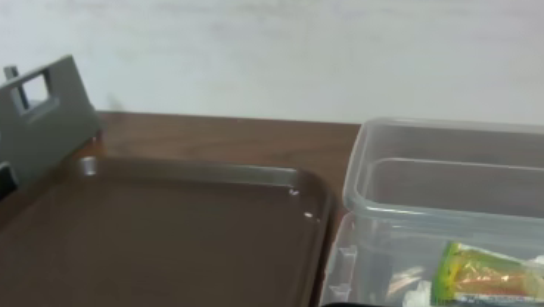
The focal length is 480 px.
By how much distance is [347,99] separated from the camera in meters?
0.60

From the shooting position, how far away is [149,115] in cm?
67.1

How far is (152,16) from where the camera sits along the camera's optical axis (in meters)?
0.61

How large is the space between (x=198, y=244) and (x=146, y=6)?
1.112 ft

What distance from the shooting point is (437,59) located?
0.55 metres

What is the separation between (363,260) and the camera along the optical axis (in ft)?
1.20

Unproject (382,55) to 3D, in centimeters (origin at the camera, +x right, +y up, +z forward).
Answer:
(13.2, 11.6, 56.8)

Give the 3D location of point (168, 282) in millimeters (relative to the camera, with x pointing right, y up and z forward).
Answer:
(-77, -97, 362)

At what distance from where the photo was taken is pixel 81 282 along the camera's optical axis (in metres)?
0.37

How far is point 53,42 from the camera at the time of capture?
0.66 m

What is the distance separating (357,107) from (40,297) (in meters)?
0.40

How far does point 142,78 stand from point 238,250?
0.34 m

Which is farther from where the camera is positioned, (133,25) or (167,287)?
(133,25)

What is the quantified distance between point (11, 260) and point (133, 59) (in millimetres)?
323

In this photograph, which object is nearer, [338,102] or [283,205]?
[283,205]

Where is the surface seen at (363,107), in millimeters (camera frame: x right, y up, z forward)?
(116, 58, 600)

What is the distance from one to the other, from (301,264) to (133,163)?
243mm

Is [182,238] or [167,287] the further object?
[182,238]

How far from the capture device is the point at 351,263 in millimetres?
363

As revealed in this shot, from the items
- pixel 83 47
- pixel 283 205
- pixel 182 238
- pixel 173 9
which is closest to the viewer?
pixel 182 238

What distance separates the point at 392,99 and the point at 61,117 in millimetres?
388

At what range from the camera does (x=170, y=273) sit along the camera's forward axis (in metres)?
0.37

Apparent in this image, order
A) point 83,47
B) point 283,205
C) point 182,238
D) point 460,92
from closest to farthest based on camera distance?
point 182,238 → point 283,205 → point 460,92 → point 83,47
